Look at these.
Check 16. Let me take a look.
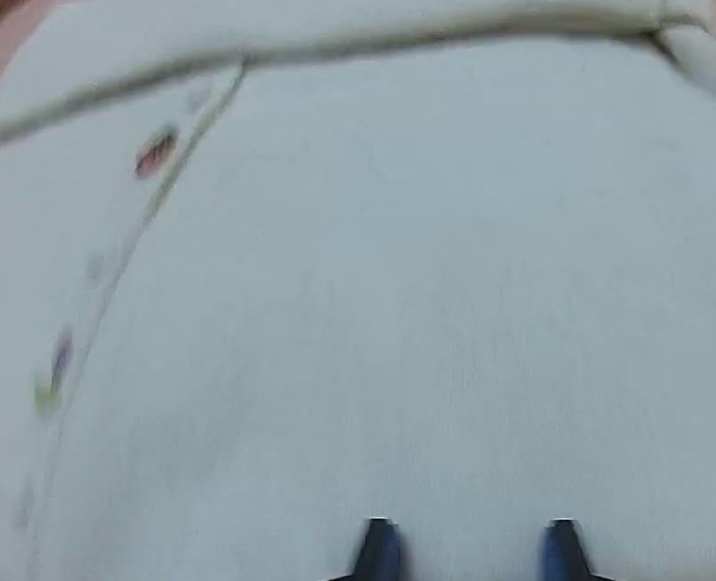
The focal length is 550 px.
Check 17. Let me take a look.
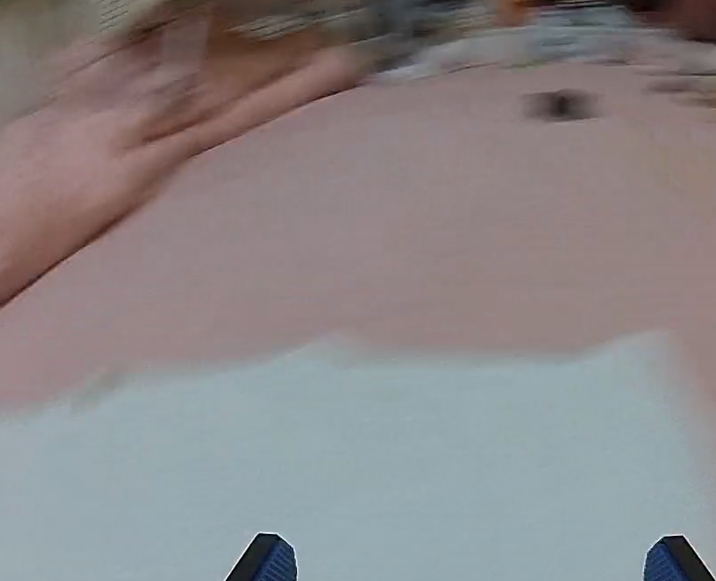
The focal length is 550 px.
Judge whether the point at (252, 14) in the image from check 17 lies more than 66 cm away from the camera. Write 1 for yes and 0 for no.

1

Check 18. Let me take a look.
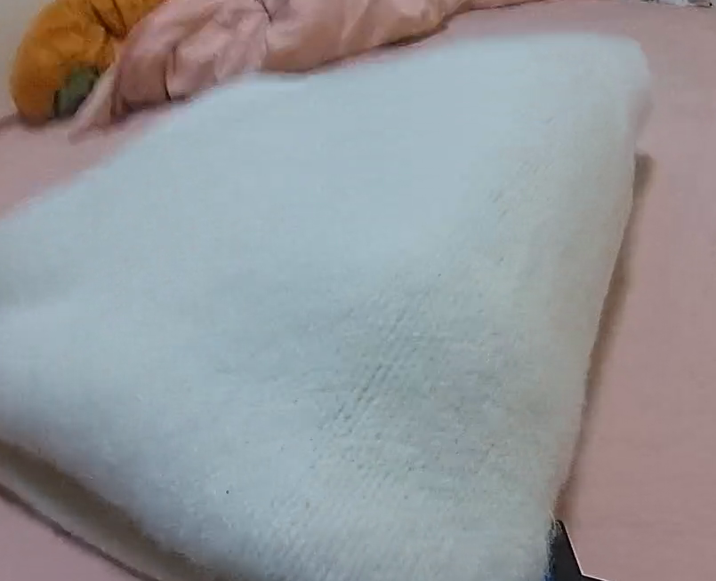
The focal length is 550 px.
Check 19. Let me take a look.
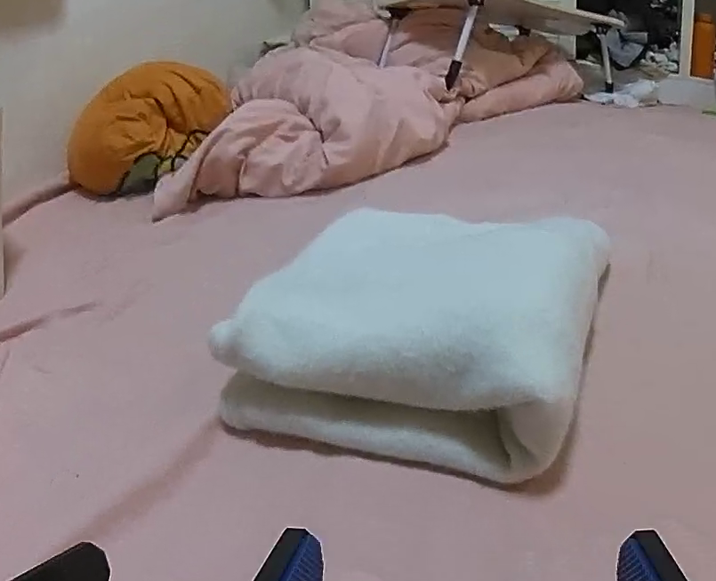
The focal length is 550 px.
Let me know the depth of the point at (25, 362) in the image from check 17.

42.1 cm

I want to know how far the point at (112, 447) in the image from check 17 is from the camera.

28.0 cm

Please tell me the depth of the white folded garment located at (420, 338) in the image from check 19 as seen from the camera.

28.8 cm

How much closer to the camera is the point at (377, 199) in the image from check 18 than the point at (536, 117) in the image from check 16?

3.8 cm

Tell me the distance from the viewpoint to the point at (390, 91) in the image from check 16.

19.2 cm

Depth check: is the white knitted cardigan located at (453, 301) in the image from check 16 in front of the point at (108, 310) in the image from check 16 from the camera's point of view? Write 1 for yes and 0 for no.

1

